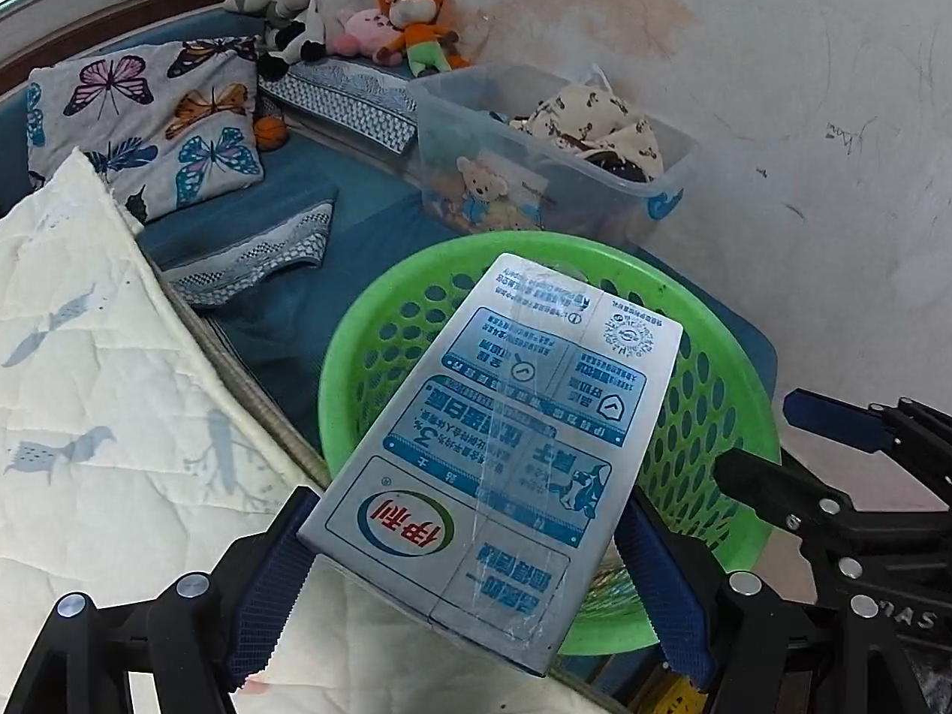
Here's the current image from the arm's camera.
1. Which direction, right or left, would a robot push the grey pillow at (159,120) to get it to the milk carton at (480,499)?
right
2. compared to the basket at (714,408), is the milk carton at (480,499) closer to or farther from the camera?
closer
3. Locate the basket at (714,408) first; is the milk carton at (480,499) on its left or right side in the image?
left
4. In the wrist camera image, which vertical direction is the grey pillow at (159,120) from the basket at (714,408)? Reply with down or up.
up
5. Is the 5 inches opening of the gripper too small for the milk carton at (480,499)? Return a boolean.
false
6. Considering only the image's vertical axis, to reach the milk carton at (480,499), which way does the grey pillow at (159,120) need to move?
down
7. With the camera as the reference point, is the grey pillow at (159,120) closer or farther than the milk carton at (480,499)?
farther
